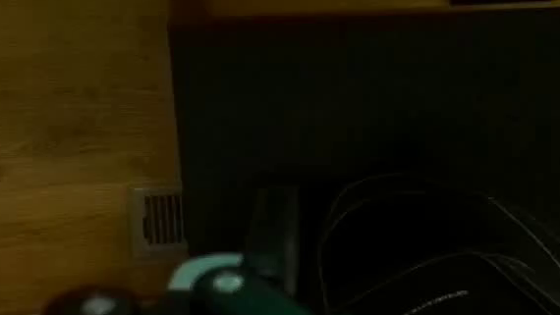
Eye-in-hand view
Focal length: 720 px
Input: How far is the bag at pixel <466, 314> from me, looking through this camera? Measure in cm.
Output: 75.7 centimetres
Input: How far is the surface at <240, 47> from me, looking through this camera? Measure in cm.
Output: 80.9 centimetres
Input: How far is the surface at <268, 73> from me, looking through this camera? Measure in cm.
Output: 82.3 centimetres
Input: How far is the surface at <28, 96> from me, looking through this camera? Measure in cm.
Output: 126.1 centimetres
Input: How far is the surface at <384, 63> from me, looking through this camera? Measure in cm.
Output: 84.1 centimetres
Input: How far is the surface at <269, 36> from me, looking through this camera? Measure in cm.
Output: 81.0 centimetres
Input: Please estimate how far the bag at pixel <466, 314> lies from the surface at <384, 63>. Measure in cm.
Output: 30.1 centimetres
